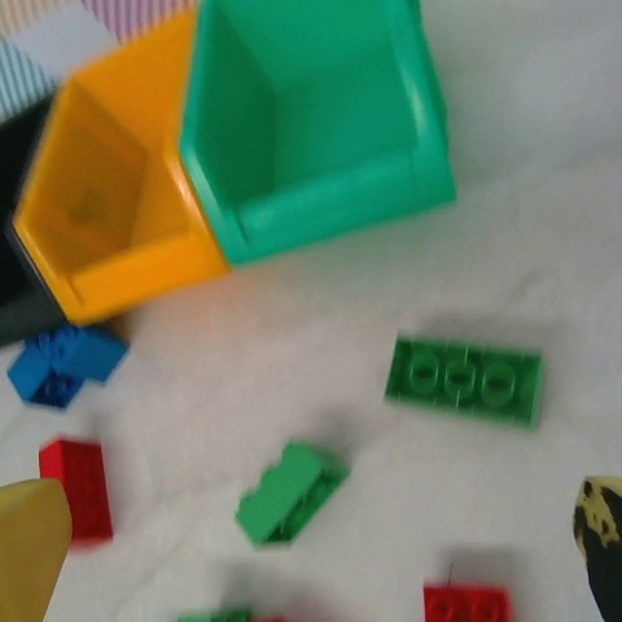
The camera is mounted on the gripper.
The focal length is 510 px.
Imagine showing someone this image flipped left-to-right; which object would they see farther left, the red lego @ column 69, row 460 or the green lego @ column 274, row 512?
a. the red lego b. the green lego
Answer: b
Which way, left or right, is the correct direction to pan the camera to centre the red lego @ column 69, row 460?
a. right b. left
Answer: b
